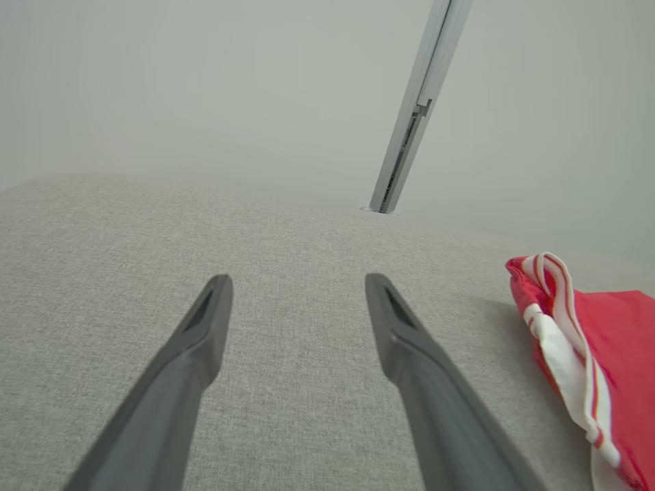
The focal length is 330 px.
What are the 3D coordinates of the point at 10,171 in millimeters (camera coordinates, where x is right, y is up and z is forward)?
(-782, 185, 760)

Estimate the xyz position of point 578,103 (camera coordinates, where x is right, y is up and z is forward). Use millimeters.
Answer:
(550, 311, 762)

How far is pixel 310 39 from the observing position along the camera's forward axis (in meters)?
0.665

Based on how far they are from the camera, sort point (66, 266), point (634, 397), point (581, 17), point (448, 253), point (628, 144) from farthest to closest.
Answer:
point (628, 144) > point (581, 17) > point (448, 253) > point (66, 266) > point (634, 397)

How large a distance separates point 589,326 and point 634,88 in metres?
0.777

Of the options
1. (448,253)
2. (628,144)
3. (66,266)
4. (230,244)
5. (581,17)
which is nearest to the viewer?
(66,266)

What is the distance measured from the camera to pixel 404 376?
0.075m

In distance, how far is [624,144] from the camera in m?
0.814

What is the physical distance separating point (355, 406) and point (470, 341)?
0.405ft

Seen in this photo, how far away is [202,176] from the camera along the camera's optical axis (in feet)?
2.583

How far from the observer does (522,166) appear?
2.722 ft

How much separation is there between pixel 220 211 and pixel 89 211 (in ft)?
0.445

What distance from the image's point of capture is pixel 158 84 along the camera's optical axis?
2.259ft

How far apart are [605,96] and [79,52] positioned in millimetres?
1121

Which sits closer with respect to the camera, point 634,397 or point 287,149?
point 634,397

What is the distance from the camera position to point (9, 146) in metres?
0.731

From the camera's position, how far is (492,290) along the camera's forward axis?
352mm

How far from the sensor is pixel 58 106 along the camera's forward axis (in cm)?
69.7

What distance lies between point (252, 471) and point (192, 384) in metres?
0.123

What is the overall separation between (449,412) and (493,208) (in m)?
0.923

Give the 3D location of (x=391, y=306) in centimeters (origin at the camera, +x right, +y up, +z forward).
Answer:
(1.7, -1.6, 9.0)

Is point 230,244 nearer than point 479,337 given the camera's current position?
No

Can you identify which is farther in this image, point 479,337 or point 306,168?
point 306,168
